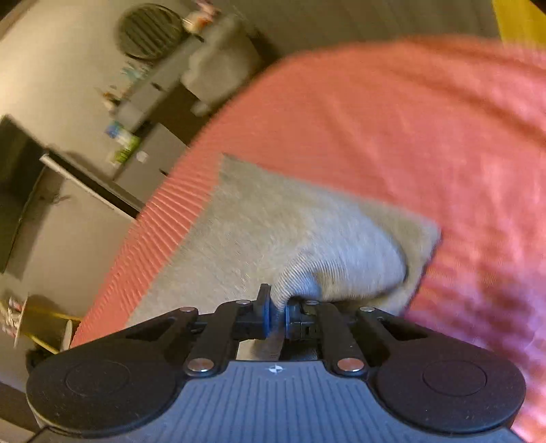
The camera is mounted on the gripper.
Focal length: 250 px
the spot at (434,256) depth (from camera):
14 centimetres
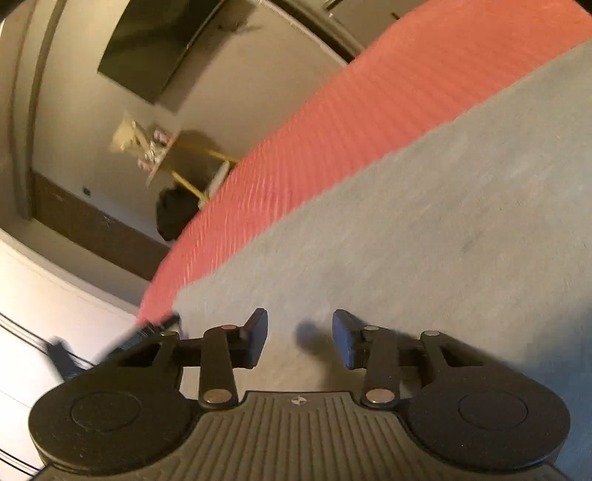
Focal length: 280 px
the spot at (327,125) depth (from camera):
29 centimetres
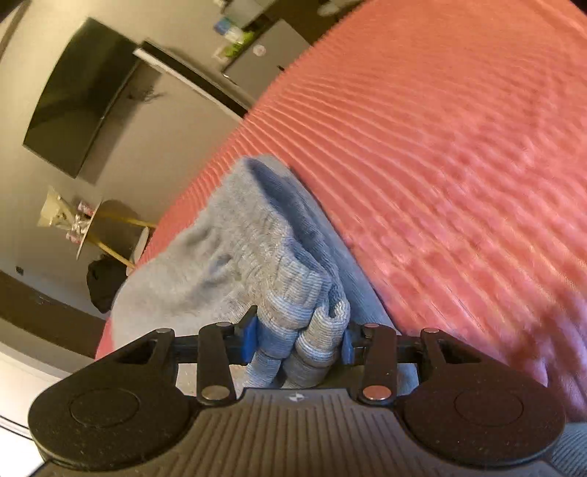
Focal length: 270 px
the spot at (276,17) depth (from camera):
93 centimetres
